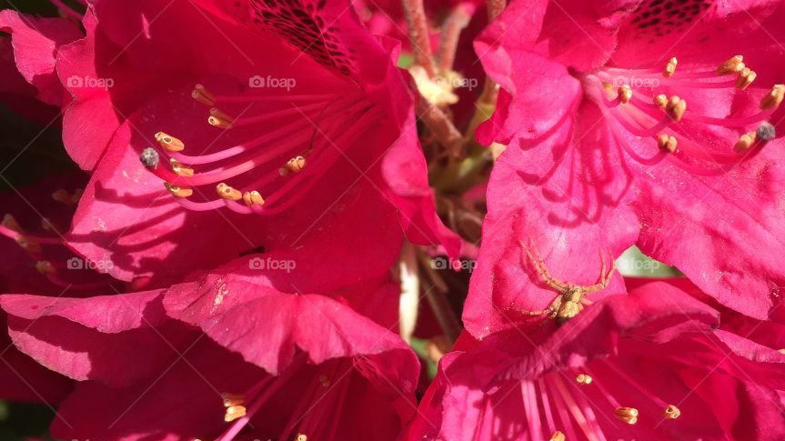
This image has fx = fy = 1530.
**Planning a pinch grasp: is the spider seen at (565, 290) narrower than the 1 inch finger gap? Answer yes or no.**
yes

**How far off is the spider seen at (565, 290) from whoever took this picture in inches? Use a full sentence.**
The camera is separated from the spider seen at (565, 290) by 10.2 inches.

